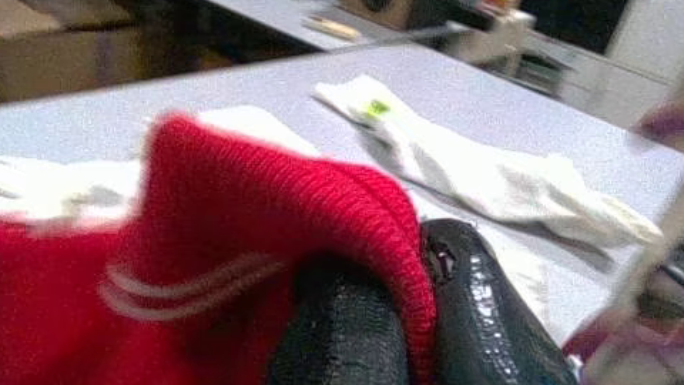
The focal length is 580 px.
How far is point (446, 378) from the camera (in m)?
0.06
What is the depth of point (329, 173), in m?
0.07
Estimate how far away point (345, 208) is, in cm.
6.9
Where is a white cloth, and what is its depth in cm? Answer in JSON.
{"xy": [510, 186], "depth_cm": 75.4}
